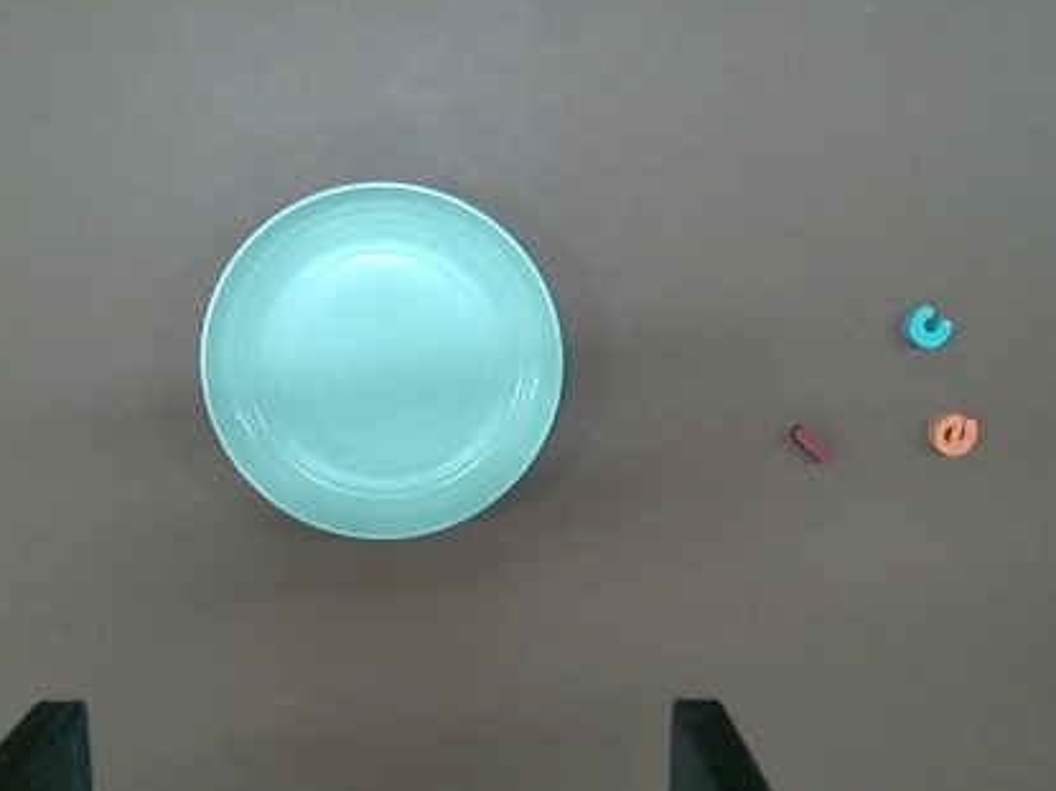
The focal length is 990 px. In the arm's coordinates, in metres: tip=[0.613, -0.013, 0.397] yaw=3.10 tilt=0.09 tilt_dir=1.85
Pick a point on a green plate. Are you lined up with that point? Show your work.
Green plate: at (382, 337)
Going straight down, the gripper lands at: (407, 339)
Gap right in the image ≈ -0.014 m
Gap up in the image ≈ 0.001 m
Image right, in the arm's axes = (cos(yaw), sin(yaw)) = (cos(3.10), sin(3.10)) = (-0.999, 0.042)
Image up, in the arm's axes = (-sin(yaw), cos(yaw)) = (-0.042, -0.999)
Move = gap right × image right + gap up × image up = -0.014 × (-0.999, 0.042) + 0.001 × (-0.042, -0.999) = (0.014, -0.002) m
New position = tip + move = (0.613, -0.013) + (0.014, -0.002) = (0.627, -0.015) m
Distance to move = √(0.014² + (-0.002)²) = 0.014 m
Lined up (within 0.02 m)? 0.014 < 0.02, so yes
